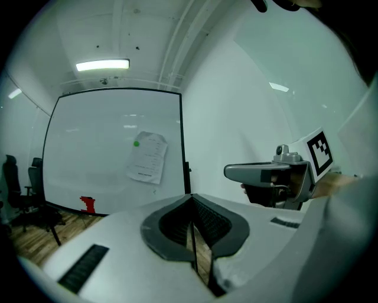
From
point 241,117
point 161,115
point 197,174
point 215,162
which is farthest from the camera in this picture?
point 197,174

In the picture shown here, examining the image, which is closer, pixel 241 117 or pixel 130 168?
pixel 130 168

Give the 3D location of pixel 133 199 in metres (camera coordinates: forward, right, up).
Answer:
(0.432, -0.324, -0.286)

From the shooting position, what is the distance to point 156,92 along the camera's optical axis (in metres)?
0.610

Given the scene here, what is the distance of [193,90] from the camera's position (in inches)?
58.30

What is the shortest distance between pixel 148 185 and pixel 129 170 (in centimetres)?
14.1

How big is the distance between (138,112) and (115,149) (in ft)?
0.944

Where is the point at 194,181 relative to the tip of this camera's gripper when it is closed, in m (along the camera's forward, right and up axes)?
(1.215, 0.062, -0.408)

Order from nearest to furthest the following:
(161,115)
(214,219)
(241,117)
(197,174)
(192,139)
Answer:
(214,219) < (161,115) < (241,117) < (197,174) < (192,139)

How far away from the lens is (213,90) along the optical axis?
1.018 m

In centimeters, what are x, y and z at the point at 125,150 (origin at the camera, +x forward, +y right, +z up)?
(47.0, -38.1, -0.3)

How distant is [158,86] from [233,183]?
291.5cm

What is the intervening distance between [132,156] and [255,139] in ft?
2.826

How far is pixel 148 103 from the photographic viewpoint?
0.572m

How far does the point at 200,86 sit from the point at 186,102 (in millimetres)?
509

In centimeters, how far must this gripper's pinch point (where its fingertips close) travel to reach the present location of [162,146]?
49.0

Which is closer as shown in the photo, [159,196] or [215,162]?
[159,196]

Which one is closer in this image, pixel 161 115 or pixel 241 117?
pixel 161 115

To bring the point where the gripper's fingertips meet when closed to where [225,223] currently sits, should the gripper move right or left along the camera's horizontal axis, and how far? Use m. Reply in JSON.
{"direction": "right", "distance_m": 0.017}

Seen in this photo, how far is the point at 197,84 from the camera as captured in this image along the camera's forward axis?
4.467 feet

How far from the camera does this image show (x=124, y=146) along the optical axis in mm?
472

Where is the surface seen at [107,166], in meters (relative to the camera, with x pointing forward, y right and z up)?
(0.414, -0.482, -0.090)

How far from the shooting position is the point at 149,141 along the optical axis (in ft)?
1.745

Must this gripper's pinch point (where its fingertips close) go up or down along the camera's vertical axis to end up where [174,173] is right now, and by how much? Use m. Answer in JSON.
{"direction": "down", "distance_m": 0.090}

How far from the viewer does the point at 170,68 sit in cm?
172.5

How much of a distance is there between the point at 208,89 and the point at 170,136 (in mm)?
1010

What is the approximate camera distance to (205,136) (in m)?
1.143
